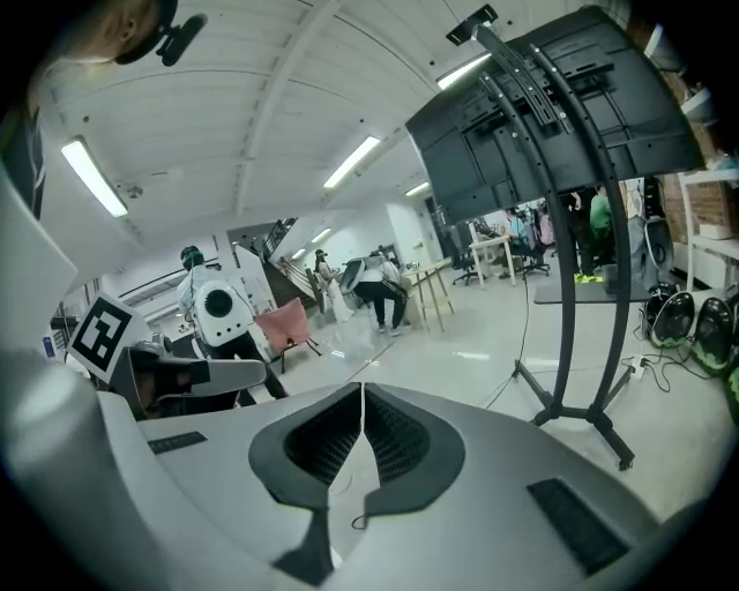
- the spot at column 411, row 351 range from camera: 1.70 metres
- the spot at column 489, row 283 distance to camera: 2.75 metres
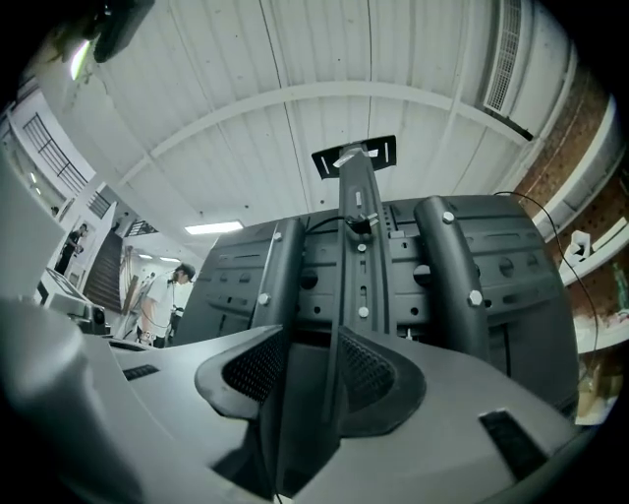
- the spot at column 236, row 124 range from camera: 1.12 metres
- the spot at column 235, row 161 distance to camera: 1.50 metres
